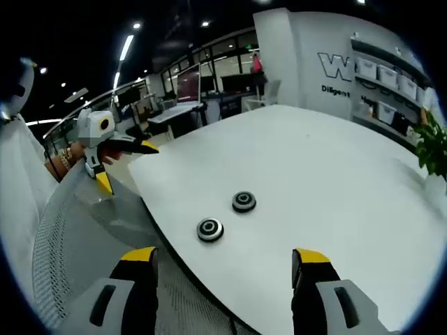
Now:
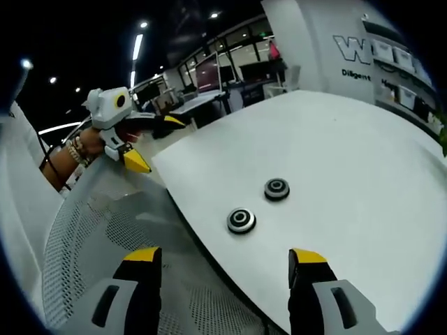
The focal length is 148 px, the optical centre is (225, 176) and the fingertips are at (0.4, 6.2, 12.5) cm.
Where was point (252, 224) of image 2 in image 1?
[220, 233]
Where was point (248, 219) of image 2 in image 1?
[217, 228]
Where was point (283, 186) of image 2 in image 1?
[250, 199]
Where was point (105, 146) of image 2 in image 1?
[85, 163]
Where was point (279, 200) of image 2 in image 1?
[246, 212]
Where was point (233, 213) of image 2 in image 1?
[202, 222]
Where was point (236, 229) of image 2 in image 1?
[205, 238]
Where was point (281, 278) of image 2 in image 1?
[253, 282]
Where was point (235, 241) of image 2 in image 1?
[204, 249]
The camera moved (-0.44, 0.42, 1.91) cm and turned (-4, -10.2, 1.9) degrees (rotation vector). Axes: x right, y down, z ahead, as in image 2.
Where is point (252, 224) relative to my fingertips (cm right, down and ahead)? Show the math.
Same point in image 1: (220, 233)
Lens distortion: small
Without the rotation = (220, 233) rotated by (4, 10.2, -1.9) degrees = (248, 222)
Shift in x = 248 − 252 = -4 px, too small to triangulate
Estimated depth ≈ 20.4 cm
Right of the camera ≈ 3.9 cm
Down from the camera ≈ 6.9 cm
Offset = (right, down, depth) − fingertips = (3.9, 6.9, 20.4) − (0.4, 6.2, 12.5) = (3.5, 0.7, 7.9) cm
If I closed now, would that point be between the fingertips? no
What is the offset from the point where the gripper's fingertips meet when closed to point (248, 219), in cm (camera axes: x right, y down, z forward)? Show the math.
Same point in image 1: (217, 228)
Lens distortion: small
Without the rotation = (217, 228) rotated by (4, 10.2, -1.9) degrees = (245, 217)
Shift in x = 245 − 248 = -3 px, too small to triangulate
Estimated depth ≈ 20.6 cm
Right of the camera ≈ 3.4 cm
Down from the camera ≈ 6.2 cm
Offset = (right, down, depth) − fingertips = (3.4, 6.2, 20.6) − (0.4, 6.2, 12.5) = (3.0, 0.0, 8.1) cm
If I closed now, would that point be between the fingertips? no
